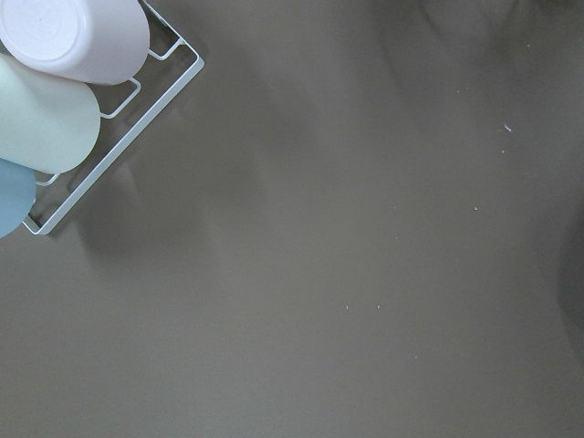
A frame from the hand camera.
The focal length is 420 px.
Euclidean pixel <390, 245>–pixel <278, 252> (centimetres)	10
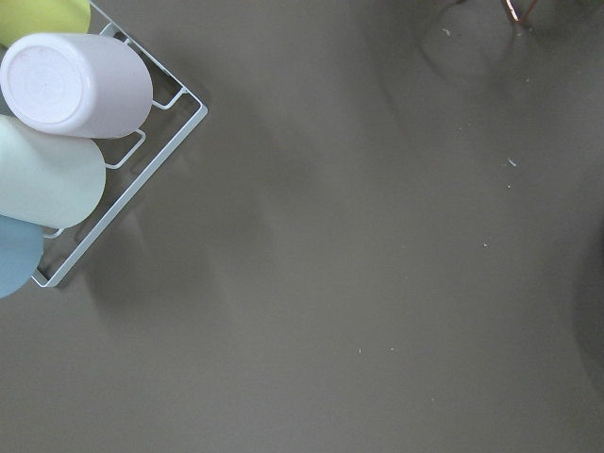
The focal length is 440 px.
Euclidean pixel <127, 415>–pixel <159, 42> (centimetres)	35
